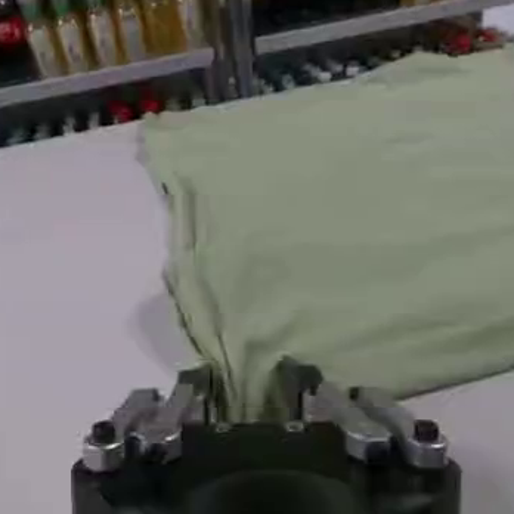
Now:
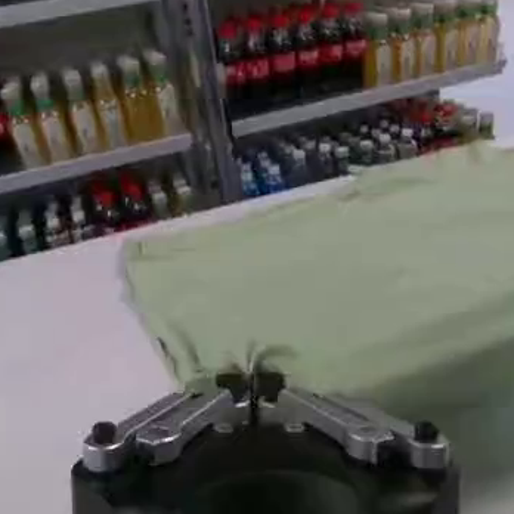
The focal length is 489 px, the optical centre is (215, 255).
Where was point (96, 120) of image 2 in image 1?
[115, 29]
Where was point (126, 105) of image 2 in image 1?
[146, 14]
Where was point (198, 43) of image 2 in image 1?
out of view
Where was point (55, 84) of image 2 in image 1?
out of view
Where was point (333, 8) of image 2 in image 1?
out of view
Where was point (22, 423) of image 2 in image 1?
[19, 282]
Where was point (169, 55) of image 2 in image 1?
out of view
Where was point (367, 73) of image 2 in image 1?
out of view
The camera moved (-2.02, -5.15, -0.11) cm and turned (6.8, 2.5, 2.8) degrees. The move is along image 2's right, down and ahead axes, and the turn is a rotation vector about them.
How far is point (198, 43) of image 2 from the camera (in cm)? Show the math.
Same point in image 1: out of view, so can't triangulate
Estimated depth ≈ 109.0 cm
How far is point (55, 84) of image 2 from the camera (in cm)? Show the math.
Same point in image 1: out of view, so can't triangulate
Estimated depth ≈ 119.4 cm
